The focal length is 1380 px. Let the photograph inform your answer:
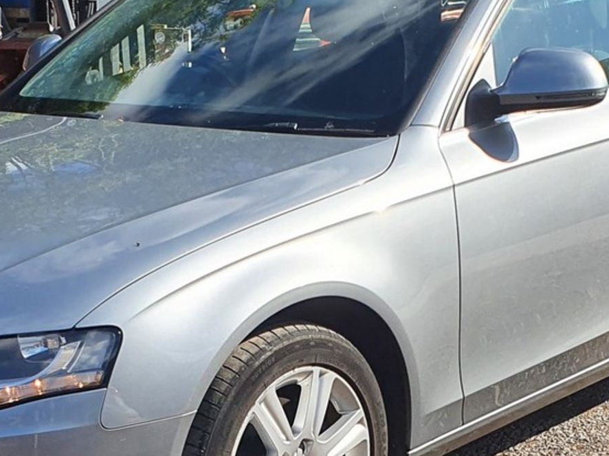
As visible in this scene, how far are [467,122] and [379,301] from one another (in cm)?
67

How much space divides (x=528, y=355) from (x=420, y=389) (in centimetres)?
49

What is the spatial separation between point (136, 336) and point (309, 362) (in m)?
0.53

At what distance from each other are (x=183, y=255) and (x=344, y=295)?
1.57 feet

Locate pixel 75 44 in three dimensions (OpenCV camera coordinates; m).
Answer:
(-0.81, -0.65, 4.89)

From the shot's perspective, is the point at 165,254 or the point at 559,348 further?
the point at 559,348

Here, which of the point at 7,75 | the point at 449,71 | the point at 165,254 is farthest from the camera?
the point at 7,75

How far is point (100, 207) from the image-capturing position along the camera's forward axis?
3.34 metres

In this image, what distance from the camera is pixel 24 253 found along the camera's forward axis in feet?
10.2

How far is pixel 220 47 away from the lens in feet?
14.2

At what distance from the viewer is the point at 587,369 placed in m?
4.33

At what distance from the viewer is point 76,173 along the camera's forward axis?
3.63m

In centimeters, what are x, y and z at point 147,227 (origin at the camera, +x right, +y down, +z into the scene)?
(-36, 0, 320)

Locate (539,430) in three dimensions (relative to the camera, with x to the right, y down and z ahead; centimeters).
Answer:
(81, 70, 477)

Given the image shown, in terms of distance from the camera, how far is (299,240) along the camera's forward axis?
3325 millimetres

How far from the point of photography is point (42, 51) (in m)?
5.02

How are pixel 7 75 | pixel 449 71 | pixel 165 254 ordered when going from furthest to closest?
1. pixel 7 75
2. pixel 449 71
3. pixel 165 254

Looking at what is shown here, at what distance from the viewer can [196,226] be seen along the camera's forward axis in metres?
3.22

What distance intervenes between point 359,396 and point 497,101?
3.11 ft

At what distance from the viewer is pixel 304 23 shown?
14.0 ft

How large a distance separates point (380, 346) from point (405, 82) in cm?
79

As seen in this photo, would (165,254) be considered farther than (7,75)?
No
